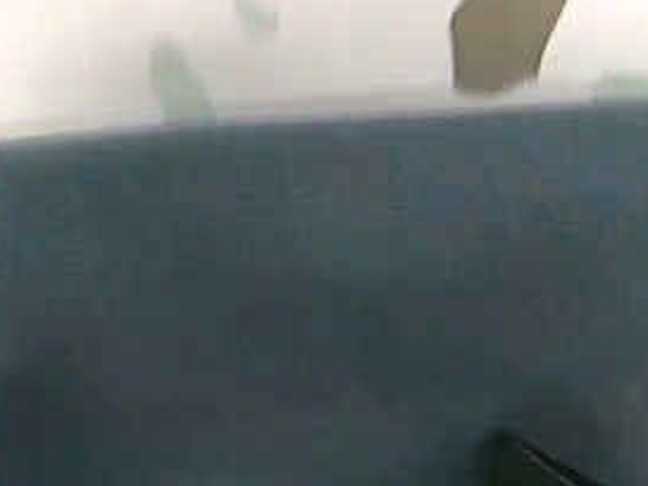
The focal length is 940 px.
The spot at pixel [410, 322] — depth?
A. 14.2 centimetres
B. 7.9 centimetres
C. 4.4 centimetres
A
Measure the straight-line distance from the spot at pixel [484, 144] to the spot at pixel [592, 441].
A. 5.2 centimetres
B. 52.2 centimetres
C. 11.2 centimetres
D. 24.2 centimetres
A
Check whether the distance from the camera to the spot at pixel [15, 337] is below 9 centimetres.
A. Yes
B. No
B
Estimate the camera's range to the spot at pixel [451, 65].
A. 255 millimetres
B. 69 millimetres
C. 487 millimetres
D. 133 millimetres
D
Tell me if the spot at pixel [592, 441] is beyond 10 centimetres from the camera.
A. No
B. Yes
B
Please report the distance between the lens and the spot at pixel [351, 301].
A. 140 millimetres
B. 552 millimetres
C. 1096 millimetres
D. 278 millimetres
A
